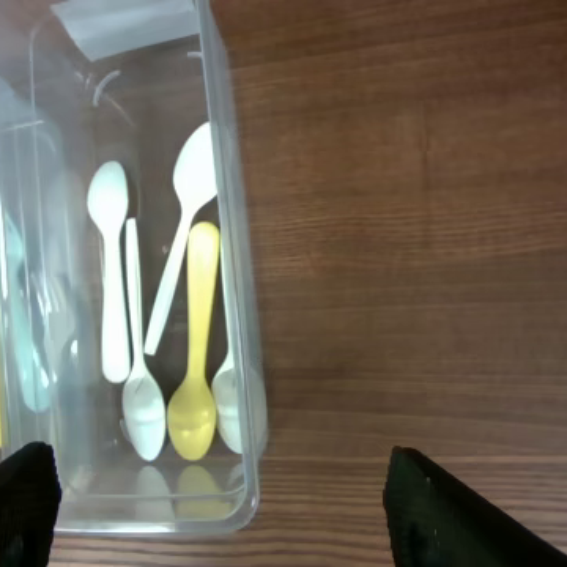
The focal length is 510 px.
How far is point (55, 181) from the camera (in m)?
0.364
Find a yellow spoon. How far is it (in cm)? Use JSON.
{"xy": [191, 416], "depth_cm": 33.9}
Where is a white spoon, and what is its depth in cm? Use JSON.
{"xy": [107, 188], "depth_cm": 37.3}
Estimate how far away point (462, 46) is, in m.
0.328
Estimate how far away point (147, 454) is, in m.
0.355
